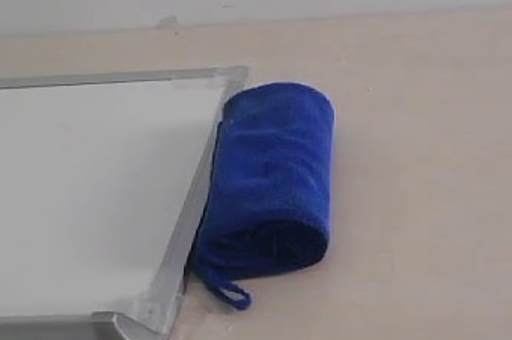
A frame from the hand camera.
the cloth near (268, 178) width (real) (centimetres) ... 6.9
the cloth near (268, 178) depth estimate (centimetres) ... 39.9
